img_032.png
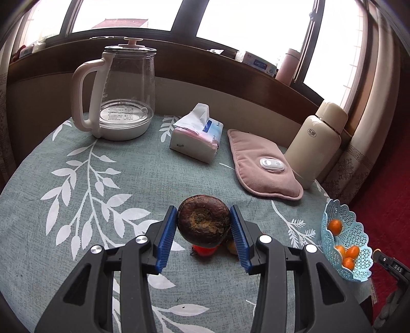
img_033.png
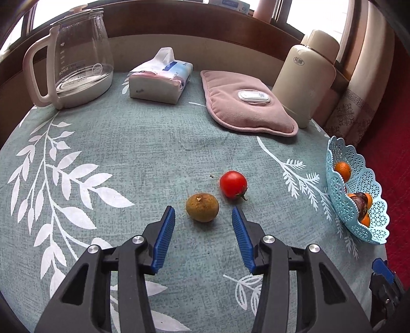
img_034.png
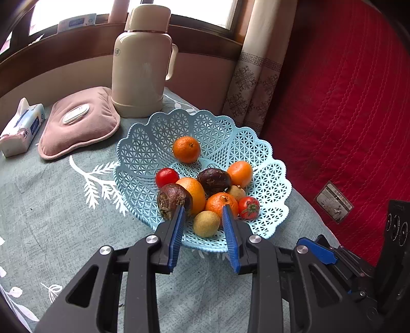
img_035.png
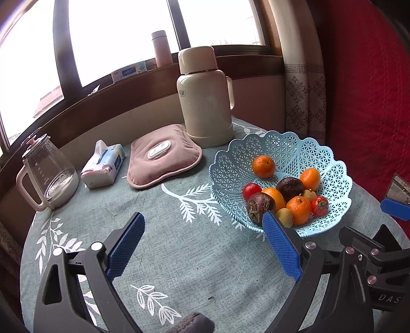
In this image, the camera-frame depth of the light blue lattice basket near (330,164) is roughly 19.9 cm.
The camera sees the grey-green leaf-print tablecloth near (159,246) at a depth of 19.6 cm.
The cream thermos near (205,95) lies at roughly 32.0 cm from the camera.
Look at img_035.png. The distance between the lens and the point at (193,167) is 31.8 cm.
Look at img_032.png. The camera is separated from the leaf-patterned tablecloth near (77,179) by 17.6 cm.
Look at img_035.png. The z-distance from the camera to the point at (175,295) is 13.7 cm.
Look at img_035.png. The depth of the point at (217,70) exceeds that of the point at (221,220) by 9.3 cm.
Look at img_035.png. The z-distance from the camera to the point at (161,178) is 29.6 cm.
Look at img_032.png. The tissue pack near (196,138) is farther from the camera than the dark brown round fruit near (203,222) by 18.5 cm.
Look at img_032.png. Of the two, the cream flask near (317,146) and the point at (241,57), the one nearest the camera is the cream flask near (317,146).
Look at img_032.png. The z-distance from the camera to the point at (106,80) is 20.4 cm.
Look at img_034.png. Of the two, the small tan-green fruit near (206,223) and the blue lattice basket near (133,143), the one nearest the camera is the small tan-green fruit.
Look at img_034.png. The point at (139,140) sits 19.5 cm from the camera.
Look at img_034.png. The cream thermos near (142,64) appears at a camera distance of 23.0 cm.
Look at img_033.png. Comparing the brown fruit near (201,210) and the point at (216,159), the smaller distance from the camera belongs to the brown fruit near (201,210).
